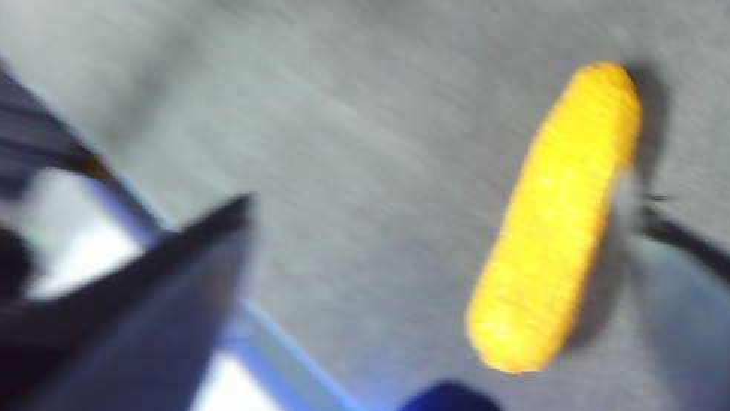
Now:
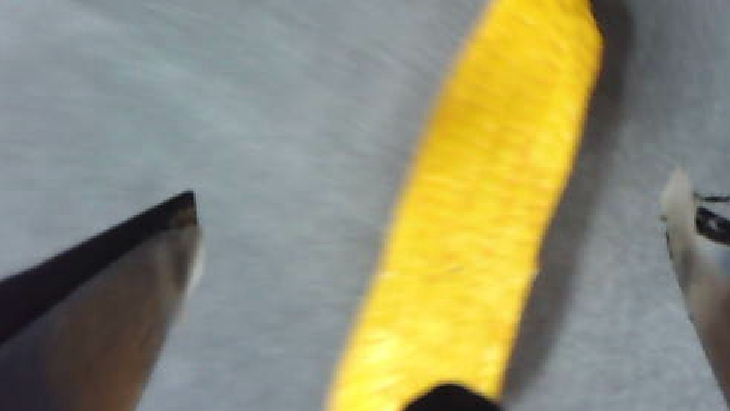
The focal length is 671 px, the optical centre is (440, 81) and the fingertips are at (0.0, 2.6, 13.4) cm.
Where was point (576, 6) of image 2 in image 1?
[622, 84]
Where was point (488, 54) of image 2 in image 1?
[567, 107]
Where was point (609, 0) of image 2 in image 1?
[652, 86]
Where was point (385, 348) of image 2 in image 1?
[501, 274]
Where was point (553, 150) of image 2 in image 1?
[603, 161]
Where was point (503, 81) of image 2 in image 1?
[574, 121]
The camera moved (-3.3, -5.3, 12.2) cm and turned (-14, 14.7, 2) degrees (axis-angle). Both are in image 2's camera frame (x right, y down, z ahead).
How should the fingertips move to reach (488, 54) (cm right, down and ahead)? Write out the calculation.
In image 1: (567, 107)
Lens distortion: small
With the camera's turn undone = (567, 107) rotated by (14, -14.7, -2) degrees = (391, -60)
Shift in y = -60 − 54 = -114 px
Pixels from centre = -60 − 81 = -141 px
Depth = (focal length × move down − pixels from centre × move ahead) ÷ shift = (671 × (-5.3) − (-141) × 12.2) ÷ (-114) = (-3556.3 − (-1720.2)) ÷ (-114) = -1836.1 ÷ (-114) = 16.1 cm
Right of the camera = (x − centre x) × depth ÷ focal length = (488 − 440) × 16.1 ÷ 671 = 1.2 cm
Down from the camera = (y − centre y) × depth ÷ focal length = (54 − 81) × 16.1 ÷ 671 = -0.6 cm
From the fingertips = (right, down, depth) − fingertips = (1.2, -0.6, 16.1) − (0.0, 2.6, 13.4) = (1.2, -3.2, 2.7) cm
Would the fingertips close on that exact spot? no
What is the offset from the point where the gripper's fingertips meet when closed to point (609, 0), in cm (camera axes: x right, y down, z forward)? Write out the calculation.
In image 1: (652, 86)
Lens distortion: small
With the camera's turn undone = (652, 86) rotated by (14, -14.7, -2) degrees = (473, -83)
Shift in x = 473 − 609 = -136 px
Pixels from centre = 473 − 440 = 33 px
Depth = (focal length × move right − pixels from centre × move ahead) ÷ shift = (671 × (-3.3) − 33 × 12.2) ÷ (-136) = (-2214.3 − 402.6) ÷ (-136) = -2616.9 ÷ (-136) = 19.2 cm
Right of the camera = (x − centre x) × depth ÷ focal length = (609 − 440) × 19.2 ÷ 671 = 4.8 cm
Down from the camera = (y − centre y) × depth ÷ focal length = (0 − 81) × 19.2 ÷ 671 = -2.3 cm
From the fingertips = (right, down, depth) − fingertips = (4.8, -2.3, 19.2) − (0.0, 2.6, 13.4) = (4.8, -4.9, 5.8) cm
Would the fingertips close on that exact spot? no
